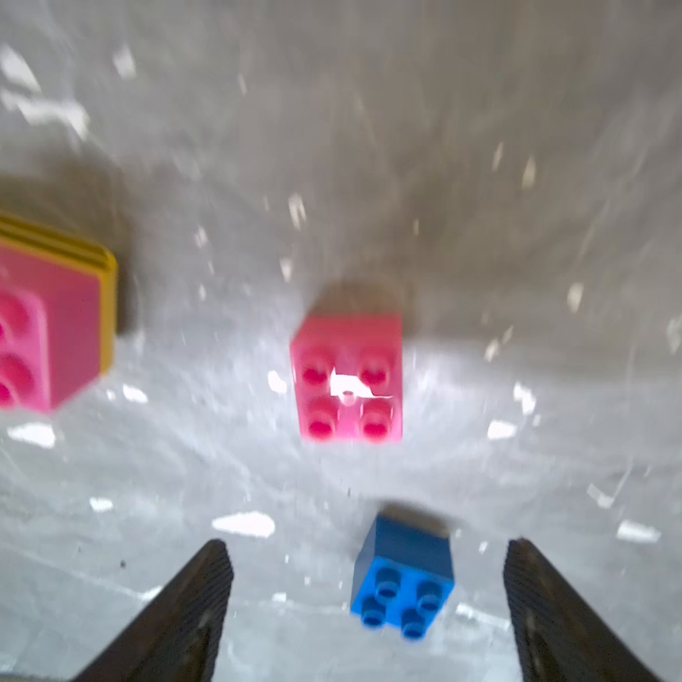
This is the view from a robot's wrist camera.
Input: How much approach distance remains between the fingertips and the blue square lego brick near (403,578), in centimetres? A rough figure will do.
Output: The blue square lego brick near (403,578) is 3 centimetres ahead.
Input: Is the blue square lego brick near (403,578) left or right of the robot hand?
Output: Right, judging by the image.
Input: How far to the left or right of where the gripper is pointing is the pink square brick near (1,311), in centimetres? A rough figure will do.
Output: Looks like 8 centimetres to the left.
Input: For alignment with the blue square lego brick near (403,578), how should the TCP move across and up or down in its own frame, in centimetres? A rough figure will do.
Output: To center the blue square lego brick near (403,578) on the tool axis, the gripper moves 1 centimetre to the right and 5 centimetres down.
